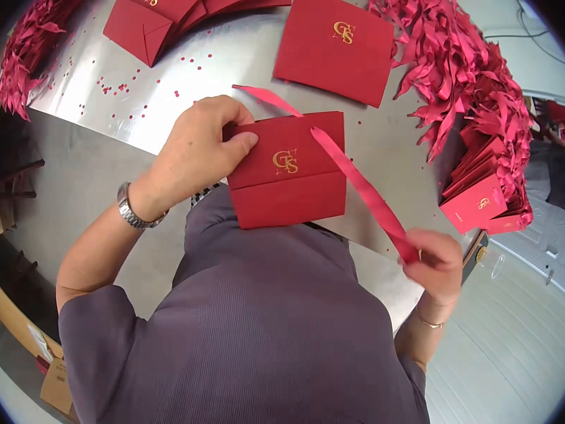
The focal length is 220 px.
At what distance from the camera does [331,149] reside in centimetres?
21.2

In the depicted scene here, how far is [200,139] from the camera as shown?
16.2cm

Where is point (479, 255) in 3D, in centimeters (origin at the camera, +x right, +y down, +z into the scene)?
(55.0, 11.0, 40.2)

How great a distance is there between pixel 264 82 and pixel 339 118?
10.6 cm

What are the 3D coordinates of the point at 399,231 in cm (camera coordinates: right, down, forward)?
(12.1, 1.9, 19.9)

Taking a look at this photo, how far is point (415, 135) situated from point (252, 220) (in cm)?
28.9

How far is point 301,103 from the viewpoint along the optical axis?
254 millimetres

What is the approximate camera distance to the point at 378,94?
0.760 ft

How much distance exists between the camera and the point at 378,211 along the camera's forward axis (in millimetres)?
208

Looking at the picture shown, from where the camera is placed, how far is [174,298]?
0.178m

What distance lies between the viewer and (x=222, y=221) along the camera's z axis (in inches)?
11.78

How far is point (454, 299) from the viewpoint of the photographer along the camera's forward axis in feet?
0.657

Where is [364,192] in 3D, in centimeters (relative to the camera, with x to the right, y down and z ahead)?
(8.3, -2.0, 20.8)

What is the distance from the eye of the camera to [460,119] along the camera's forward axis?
0.983 ft
